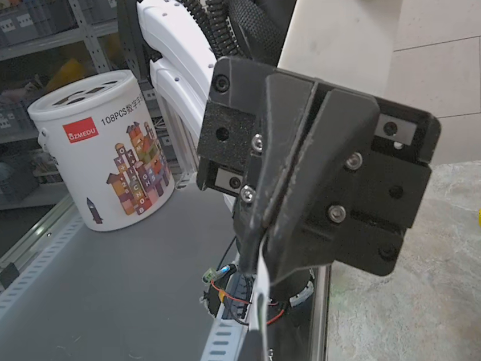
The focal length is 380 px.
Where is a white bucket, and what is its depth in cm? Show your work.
Pixel: (92, 120)
Opposite edges: (76, 81), (130, 224)
Size in pixels = sqrt((130 - 76)**2 + (224 - 81)**2) = 153 px
Real size ~ 26.6 cm
Depth = focal length * real size / size in pixels = 380 * 26.6 / 153 = 66.1 cm
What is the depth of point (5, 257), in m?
0.683
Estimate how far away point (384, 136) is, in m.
0.158
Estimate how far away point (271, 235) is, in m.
0.118
